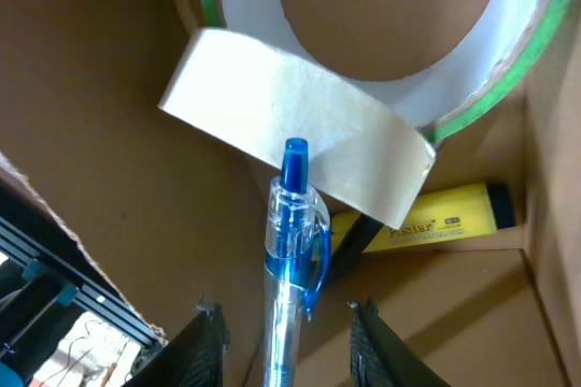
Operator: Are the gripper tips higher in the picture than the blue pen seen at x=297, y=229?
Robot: No
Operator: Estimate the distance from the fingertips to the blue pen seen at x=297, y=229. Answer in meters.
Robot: Around 0.026 m
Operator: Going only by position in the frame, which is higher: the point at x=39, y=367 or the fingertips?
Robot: The fingertips
